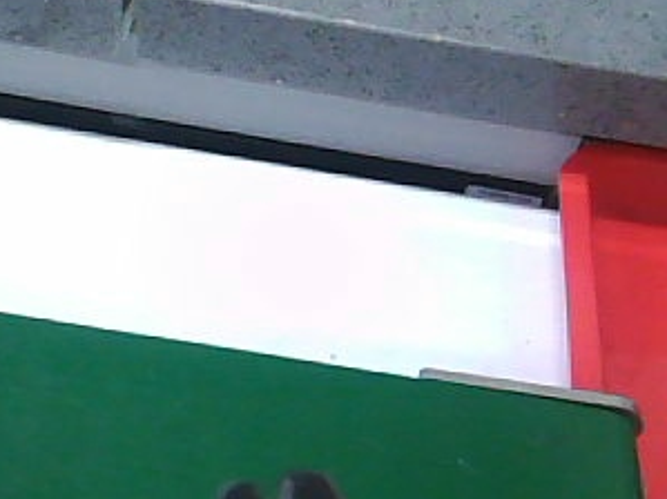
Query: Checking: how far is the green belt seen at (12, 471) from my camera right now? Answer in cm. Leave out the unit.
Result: 34
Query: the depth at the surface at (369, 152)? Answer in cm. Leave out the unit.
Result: 56
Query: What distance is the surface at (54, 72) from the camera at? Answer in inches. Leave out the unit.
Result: 21
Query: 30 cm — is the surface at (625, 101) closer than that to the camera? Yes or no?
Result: no
